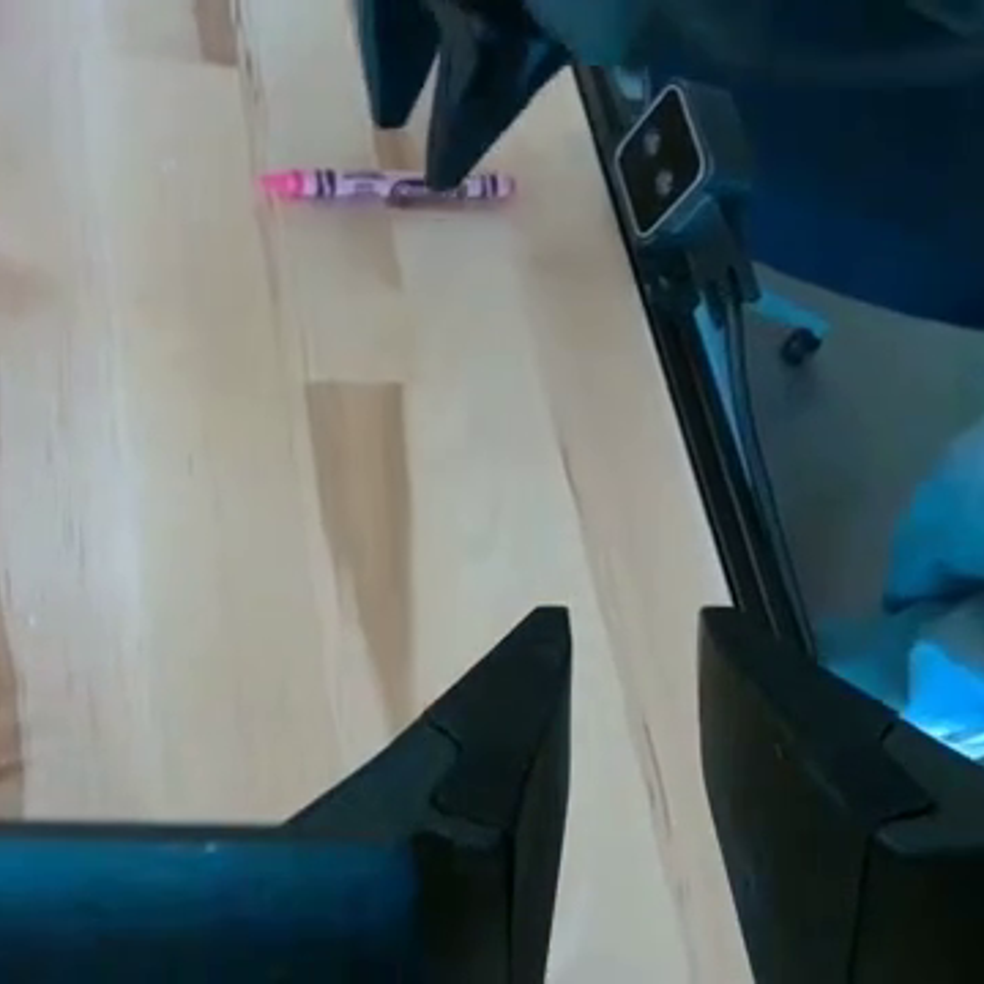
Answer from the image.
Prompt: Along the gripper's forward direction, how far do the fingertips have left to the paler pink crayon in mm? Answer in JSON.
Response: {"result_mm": 223}

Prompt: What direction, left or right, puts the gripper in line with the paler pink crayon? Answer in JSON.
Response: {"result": "left"}

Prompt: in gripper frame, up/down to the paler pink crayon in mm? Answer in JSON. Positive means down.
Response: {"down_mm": -55}

